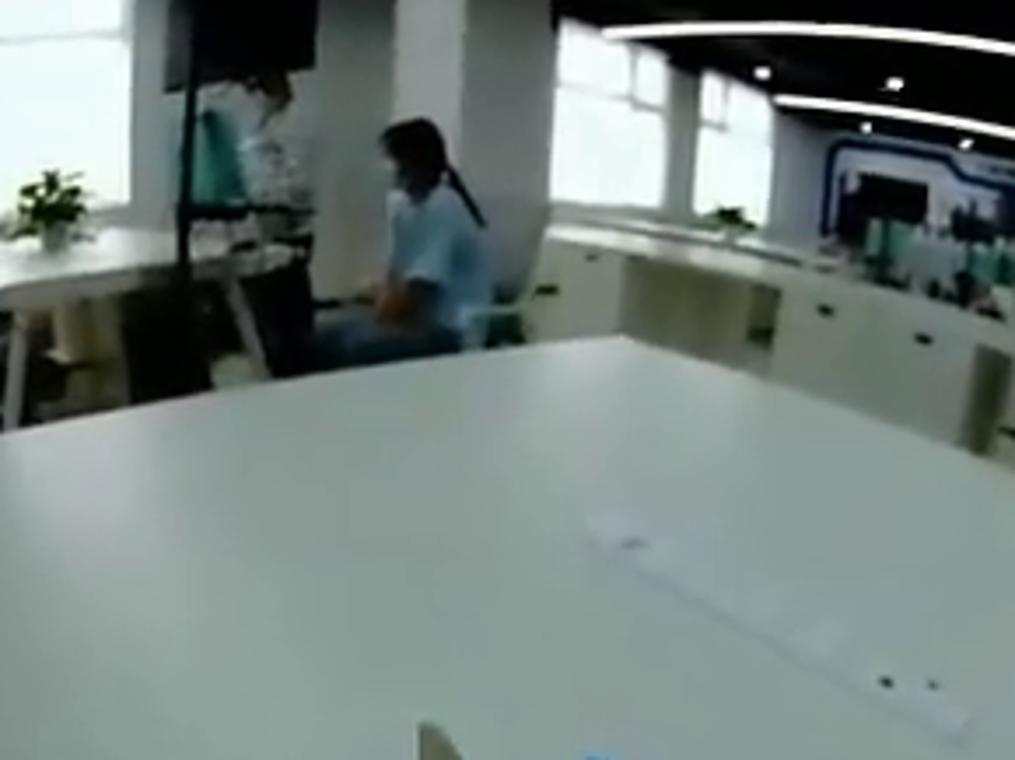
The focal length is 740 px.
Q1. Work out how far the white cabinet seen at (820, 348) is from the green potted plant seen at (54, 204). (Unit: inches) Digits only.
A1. 124.0

